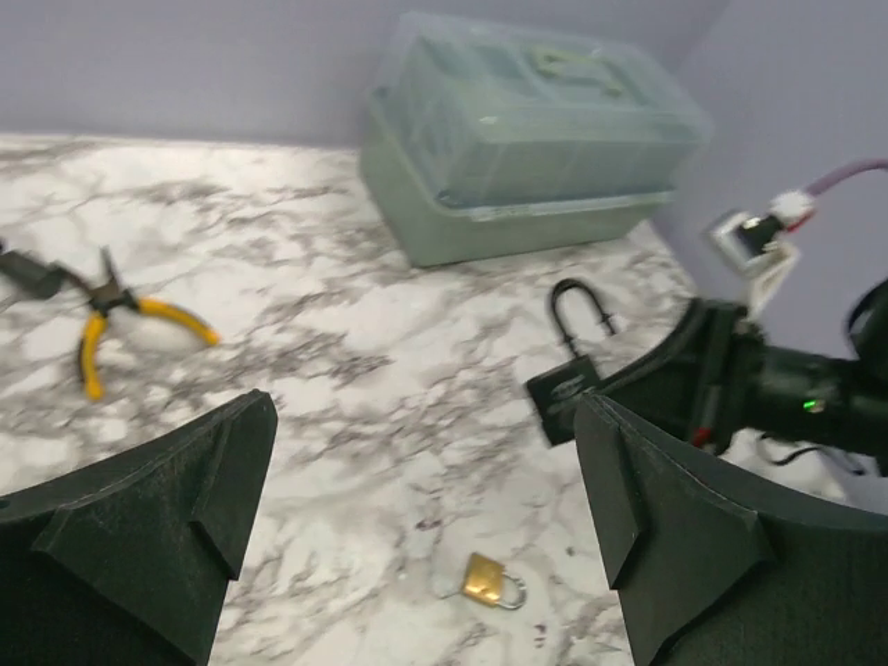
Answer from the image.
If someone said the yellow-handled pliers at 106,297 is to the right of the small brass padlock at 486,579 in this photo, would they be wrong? yes
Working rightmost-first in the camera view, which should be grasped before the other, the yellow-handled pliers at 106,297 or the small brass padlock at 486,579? the small brass padlock
